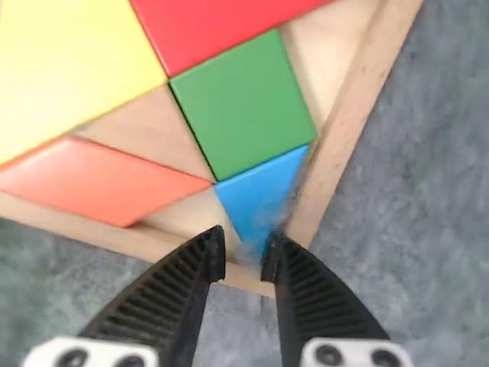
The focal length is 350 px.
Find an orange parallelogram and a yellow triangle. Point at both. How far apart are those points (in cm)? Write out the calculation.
Orange parallelogram: pixel (100, 180), depth ~ 13.0 cm
Yellow triangle: pixel (69, 69), depth ~ 11.7 cm
Difference in the image plane ~ 3.7 cm
Depth difference = 13.0 - 11.7 = 1.3 cm
Straight-line distance = sqrt(difference in the image plane**2 + depth difference**2) = sqrt(3.7**2 + 1.3**2) = 3.9 cm
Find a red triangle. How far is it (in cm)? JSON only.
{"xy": [222, 23], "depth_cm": 11.0}
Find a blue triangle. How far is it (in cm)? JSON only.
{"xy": [256, 199], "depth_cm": 12.9}
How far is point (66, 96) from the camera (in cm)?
12.0
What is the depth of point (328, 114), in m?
0.12
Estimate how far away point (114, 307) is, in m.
0.09
